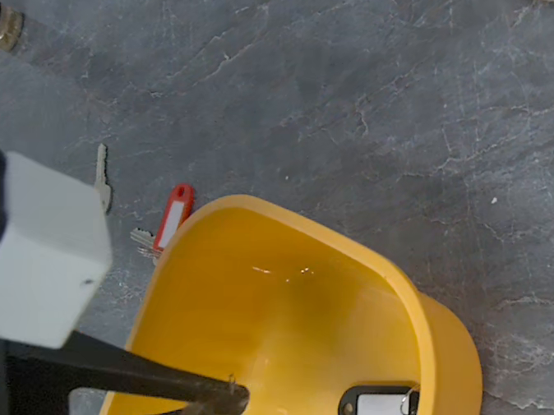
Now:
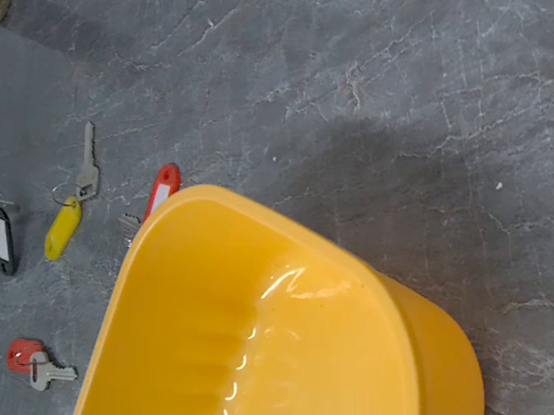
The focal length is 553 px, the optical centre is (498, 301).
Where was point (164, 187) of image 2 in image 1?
[179, 204]
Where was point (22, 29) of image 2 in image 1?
[32, 57]
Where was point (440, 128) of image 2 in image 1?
[442, 151]
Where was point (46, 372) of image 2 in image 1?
hidden
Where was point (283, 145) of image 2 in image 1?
[295, 165]
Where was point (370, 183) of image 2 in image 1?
[377, 199]
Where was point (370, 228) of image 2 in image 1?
[377, 238]
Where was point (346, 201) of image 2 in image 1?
[354, 215]
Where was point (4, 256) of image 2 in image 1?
hidden
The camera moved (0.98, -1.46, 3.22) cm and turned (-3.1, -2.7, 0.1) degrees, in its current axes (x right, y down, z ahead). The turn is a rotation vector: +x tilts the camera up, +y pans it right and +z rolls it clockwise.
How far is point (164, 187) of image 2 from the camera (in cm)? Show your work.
Same point in image 1: (179, 204)
Lens distortion: small, but non-square pixels can throw off triangulation
Depth by eye: about 33.1 cm
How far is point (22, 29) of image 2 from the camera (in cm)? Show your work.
Same point in image 1: (32, 57)
Lens distortion: small, but non-square pixels can throw off triangulation
Depth by eye: about 44.9 cm
